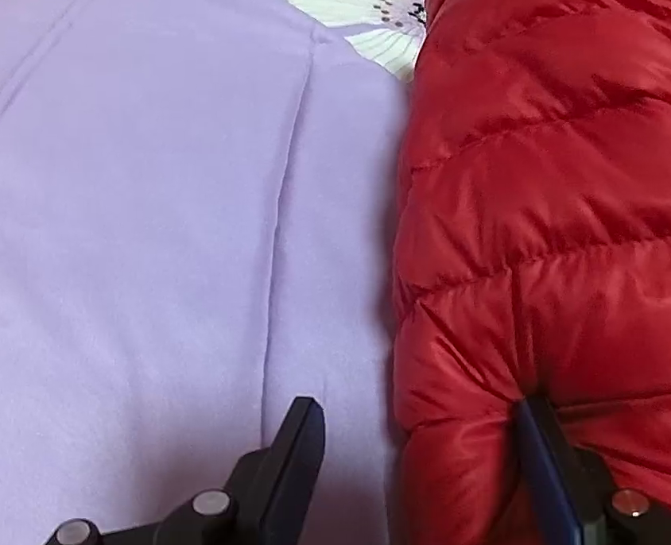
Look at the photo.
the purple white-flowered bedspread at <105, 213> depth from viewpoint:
174 mm
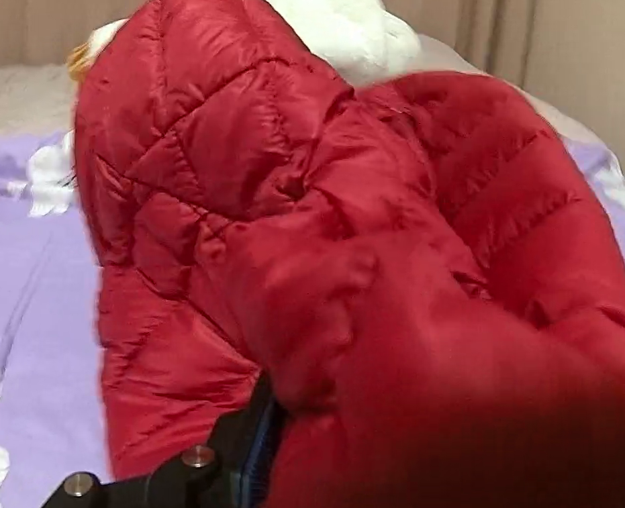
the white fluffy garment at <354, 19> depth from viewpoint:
566 mm
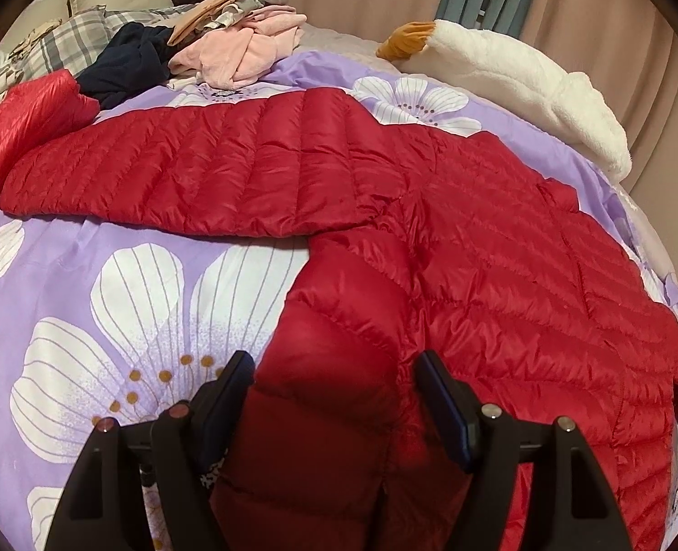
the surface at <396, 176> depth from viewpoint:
180 mm
